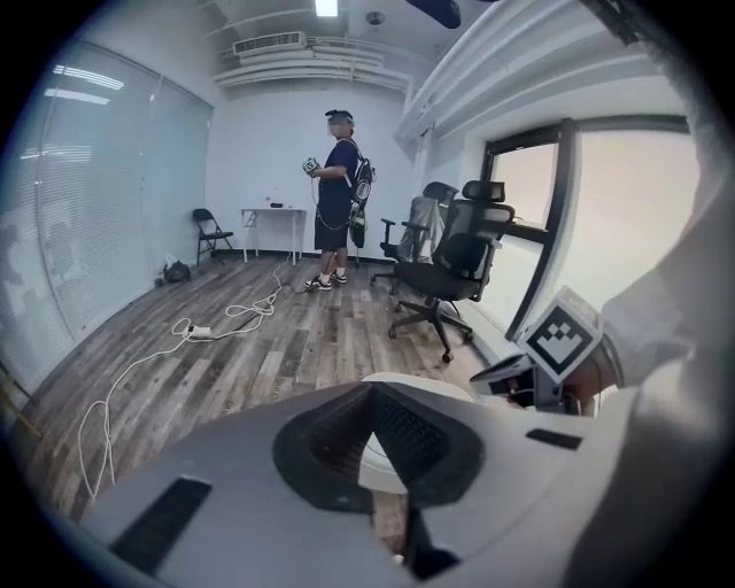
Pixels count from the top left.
Roughly how far is point (233, 394) from point (431, 265) in the actual scene?
Measured in 3D, the distance from point (233, 394) to point (431, 265) is 4.9 ft.

Can you tell how far point (299, 318) is from the camera?
The range from the camera to point (299, 318) is 4.0 ft.

Is it point (431, 265) or point (234, 199) that's farther from the camera?
Between point (431, 265) and point (234, 199), the one lying at greater depth is point (234, 199).

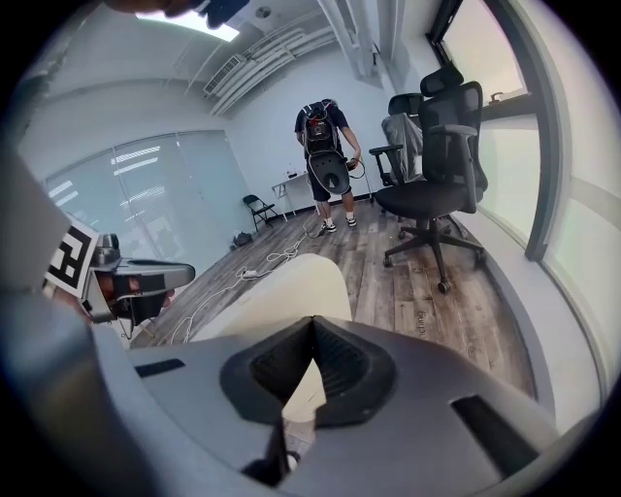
Roughly how far is point (204, 172) from point (326, 202) in the actual scene?
Measured in 3D, the distance from point (204, 172) to point (326, 202) is 7.8 ft.

Can you tell how far point (283, 157) is from the camera?
The range from the camera to point (283, 157) is 8.5 ft.

Is it point (404, 122) or point (279, 206) that's farther from the camera?
Between point (404, 122) and point (279, 206), the one lying at greater depth is point (279, 206).

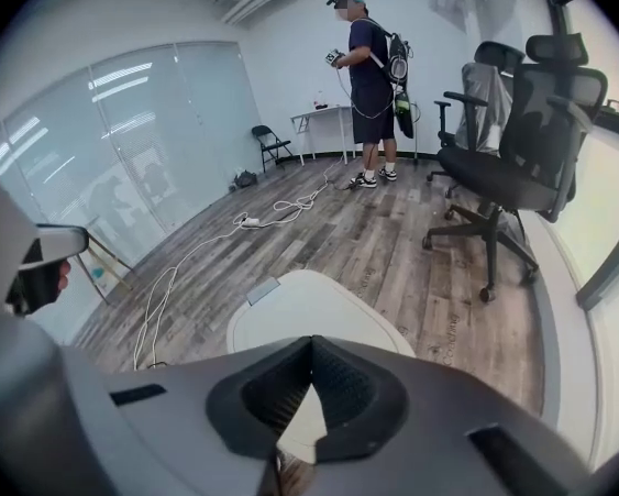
Roughly how far is point (202, 356) from point (320, 211) in the actual scene?
Measured in 3D, the distance from point (202, 356) to point (320, 211) is 4.0 ft.

Can you tell how far point (224, 264) is from the camera?
The range from the camera to point (224, 264) is 3.5 ft.

Is it point (222, 262) or point (246, 184) that's farther from the camera?
Between point (222, 262) and point (246, 184), the one lying at greater depth is point (246, 184).

